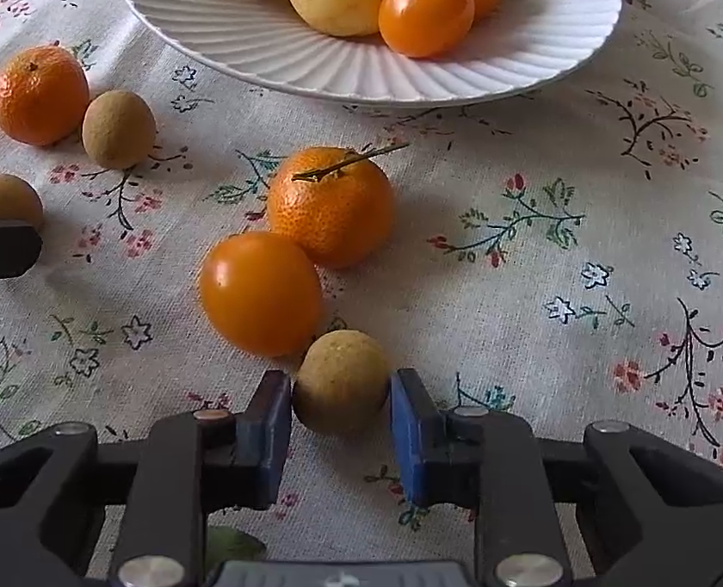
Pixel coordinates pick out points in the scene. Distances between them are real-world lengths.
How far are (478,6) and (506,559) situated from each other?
212 mm

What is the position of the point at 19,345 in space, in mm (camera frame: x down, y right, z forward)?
(17, -102, 172)

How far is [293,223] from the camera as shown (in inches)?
6.99

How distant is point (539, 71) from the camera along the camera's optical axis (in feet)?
0.640

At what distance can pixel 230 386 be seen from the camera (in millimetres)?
173

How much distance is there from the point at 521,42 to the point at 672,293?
10.5 cm

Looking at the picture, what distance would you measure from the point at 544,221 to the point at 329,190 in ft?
0.238

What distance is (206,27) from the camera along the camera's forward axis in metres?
0.205

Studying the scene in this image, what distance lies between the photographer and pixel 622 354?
0.180 meters

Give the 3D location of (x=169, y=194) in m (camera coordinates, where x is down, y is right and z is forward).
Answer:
(-0.032, -0.064, 0.204)

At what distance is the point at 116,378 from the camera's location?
0.171 metres

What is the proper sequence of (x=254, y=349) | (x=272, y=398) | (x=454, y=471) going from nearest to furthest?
(x=454, y=471) < (x=272, y=398) < (x=254, y=349)

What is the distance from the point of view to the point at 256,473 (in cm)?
9.6

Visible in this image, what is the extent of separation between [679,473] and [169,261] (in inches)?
6.13

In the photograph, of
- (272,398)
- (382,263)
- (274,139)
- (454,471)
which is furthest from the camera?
(274,139)

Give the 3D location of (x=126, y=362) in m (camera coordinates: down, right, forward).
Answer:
(0.021, -0.067, 0.174)

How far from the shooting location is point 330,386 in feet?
0.468

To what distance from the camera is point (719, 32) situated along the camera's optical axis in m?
0.276

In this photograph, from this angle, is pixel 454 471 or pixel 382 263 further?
pixel 382 263

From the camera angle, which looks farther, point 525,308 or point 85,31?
point 85,31

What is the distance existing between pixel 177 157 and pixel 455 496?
16.0 centimetres

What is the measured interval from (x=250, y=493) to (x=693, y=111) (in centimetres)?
24.1

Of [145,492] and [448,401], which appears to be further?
[448,401]
